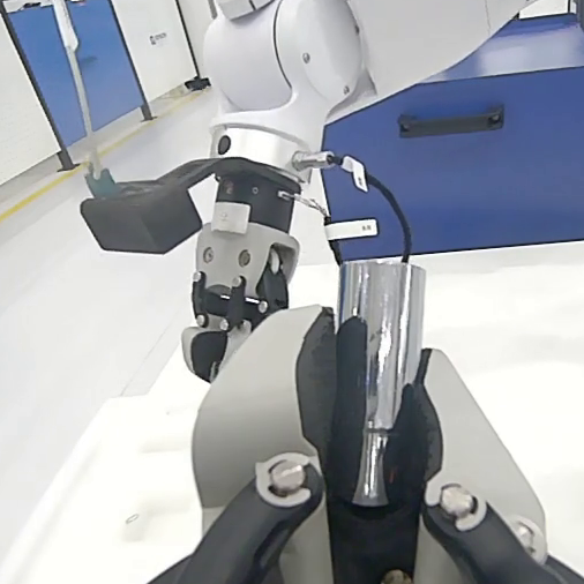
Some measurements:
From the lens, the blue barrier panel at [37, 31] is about 383 cm away.
